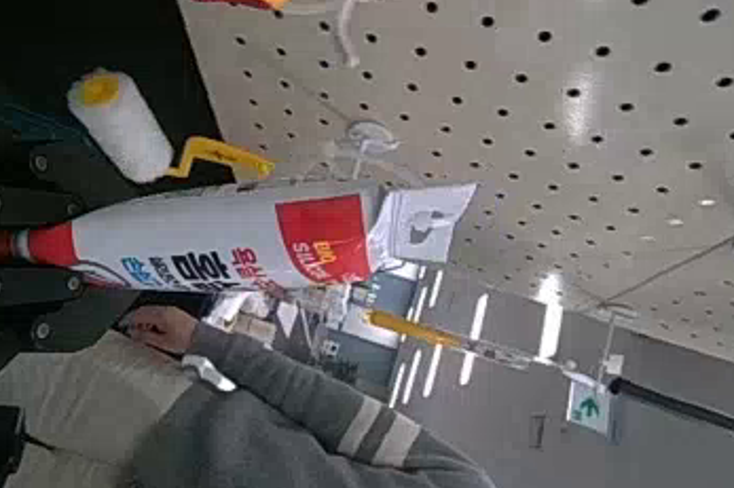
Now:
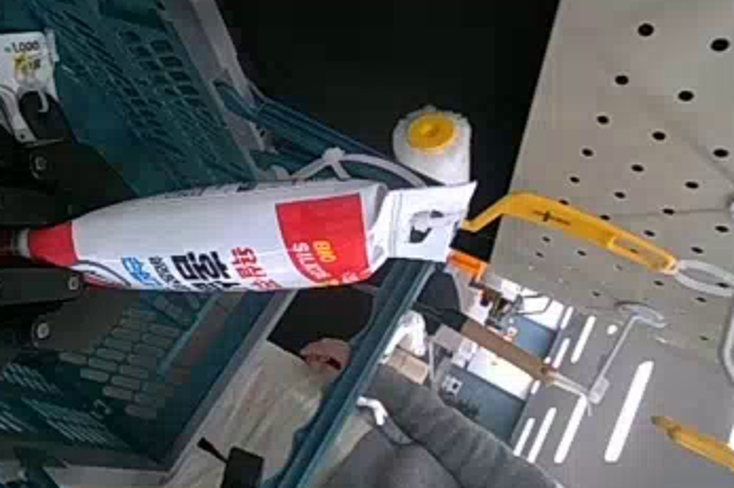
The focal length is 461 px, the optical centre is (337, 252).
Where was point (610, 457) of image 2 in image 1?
[463, 381]
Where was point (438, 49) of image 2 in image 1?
[120, 18]
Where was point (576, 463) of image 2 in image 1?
[440, 393]
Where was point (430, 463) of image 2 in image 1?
[254, 403]
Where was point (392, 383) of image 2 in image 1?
[212, 337]
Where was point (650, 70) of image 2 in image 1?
[250, 33]
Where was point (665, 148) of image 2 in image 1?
[293, 94]
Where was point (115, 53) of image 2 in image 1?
out of view
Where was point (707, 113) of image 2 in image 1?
[298, 64]
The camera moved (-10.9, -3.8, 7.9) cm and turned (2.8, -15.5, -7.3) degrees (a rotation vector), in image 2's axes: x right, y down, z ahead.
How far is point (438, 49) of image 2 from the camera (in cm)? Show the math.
In image 1: (120, 18)
Lens distortion: small
Corrected for the turn = (120, 18) rotated by (-2.8, 15.5, 7.3) degrees = (287, 46)
Parallax in x = 287 - 438 = -151 px
Pixels from centre = 287 - 337 = -50 px
Depth = (focal length × move right - pixels from centre × move ahead) / parallax = (461 × (-10.9) - (-50) × 7.9) / (-151) = (-5024.9 - (-395)) / (-151) = -4629.9 / (-151) = 30.7 cm
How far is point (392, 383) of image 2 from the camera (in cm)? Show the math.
In image 1: (212, 337)
Lens distortion: small
Corrected for the turn = (212, 337) rotated by (-2.8, 15.5, 7.3) degrees = (328, 349)
Parallax in x = 328 - 392 = -64 px
Pixels from centre = 328 - 337 = -9 px
Depth = (focal length × move right - pixels from centre × move ahead) / parallax = (461 × (-10.9) - (-9) × 7.9) / (-64) = (-5024.9 - (-71.1)) / (-64) = -4953.8 / (-64) = 77.4 cm
